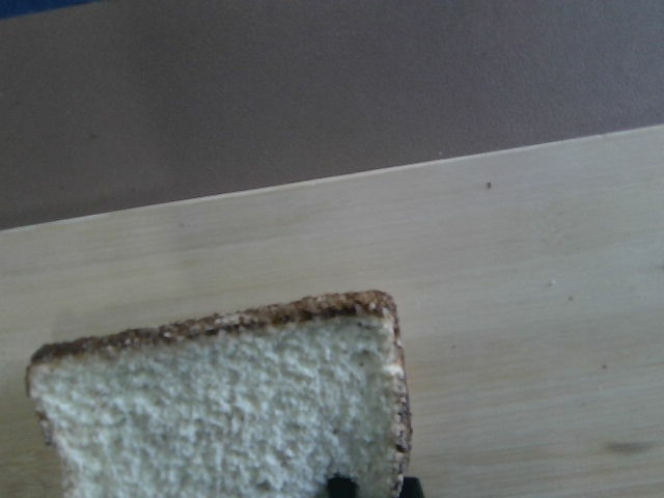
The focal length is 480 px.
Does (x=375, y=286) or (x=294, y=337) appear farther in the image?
(x=375, y=286)

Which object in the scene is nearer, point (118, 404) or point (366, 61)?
point (118, 404)

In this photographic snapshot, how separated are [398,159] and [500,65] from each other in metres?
0.05

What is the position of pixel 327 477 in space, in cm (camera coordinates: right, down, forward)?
(-0.1, 5.2, 10.9)

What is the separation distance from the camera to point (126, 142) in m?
0.17

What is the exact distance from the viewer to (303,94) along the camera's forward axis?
0.539 ft

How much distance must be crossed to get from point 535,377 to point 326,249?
0.257 ft

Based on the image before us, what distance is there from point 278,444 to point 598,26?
0.540 ft

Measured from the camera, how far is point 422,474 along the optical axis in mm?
155

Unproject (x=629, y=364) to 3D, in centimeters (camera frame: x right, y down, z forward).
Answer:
(9.4, 3.7, 15.2)

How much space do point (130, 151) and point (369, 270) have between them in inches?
3.65

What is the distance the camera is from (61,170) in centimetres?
16.8

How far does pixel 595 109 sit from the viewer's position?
162mm

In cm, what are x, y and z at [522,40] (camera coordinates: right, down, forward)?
(6.4, -7.0, 16.2)

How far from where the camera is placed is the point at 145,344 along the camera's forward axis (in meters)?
0.10

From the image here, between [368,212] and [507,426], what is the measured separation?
0.270 ft

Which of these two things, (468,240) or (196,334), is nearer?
(196,334)

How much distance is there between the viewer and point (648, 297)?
151 mm

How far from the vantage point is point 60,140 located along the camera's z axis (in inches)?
6.59

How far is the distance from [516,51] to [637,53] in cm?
4.1

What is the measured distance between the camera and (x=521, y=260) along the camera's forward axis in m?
0.15
